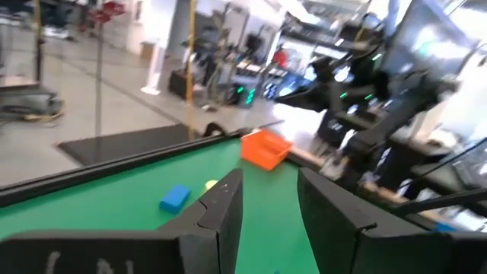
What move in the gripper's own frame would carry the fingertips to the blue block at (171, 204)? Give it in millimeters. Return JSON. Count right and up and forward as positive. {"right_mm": -128, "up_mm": -175, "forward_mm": 235}
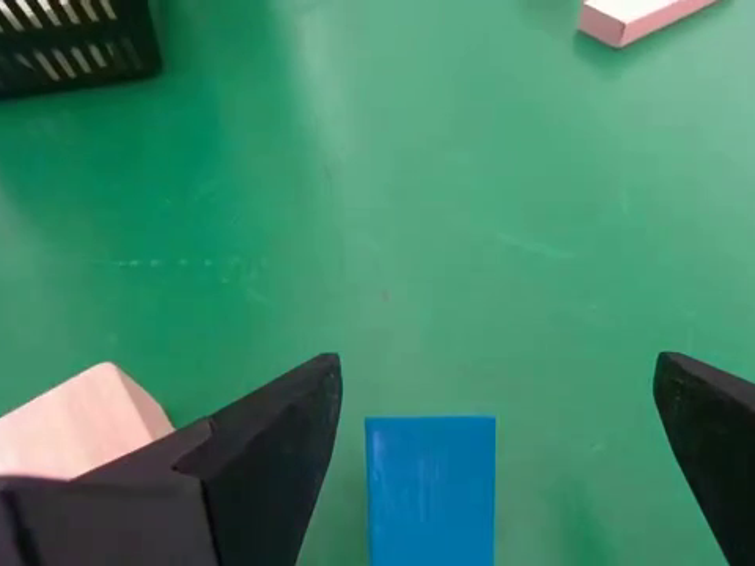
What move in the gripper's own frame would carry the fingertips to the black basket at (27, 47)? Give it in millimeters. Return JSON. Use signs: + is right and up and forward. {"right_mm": -179, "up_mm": 74, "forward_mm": 126}
